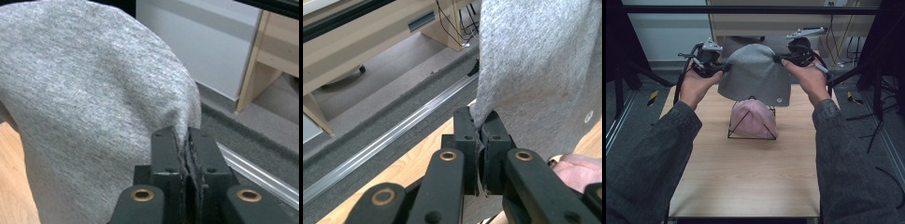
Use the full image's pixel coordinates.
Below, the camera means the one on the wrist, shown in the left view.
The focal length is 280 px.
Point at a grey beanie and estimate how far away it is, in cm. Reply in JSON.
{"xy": [78, 101], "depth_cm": 12.6}
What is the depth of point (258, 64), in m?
1.37
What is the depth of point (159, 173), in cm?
7.8
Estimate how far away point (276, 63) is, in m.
1.26
